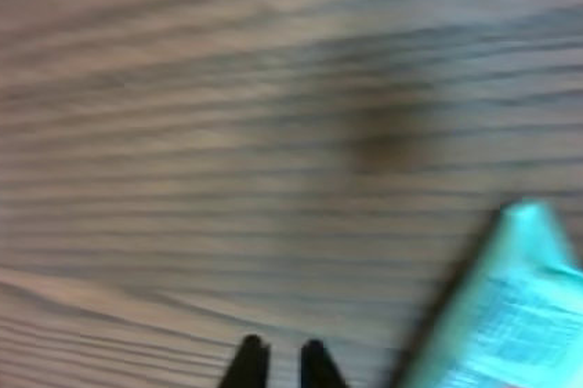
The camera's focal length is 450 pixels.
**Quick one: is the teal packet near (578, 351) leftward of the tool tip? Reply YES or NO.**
NO.

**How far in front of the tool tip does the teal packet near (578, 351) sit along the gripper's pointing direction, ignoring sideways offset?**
Approx. 0.020 m.

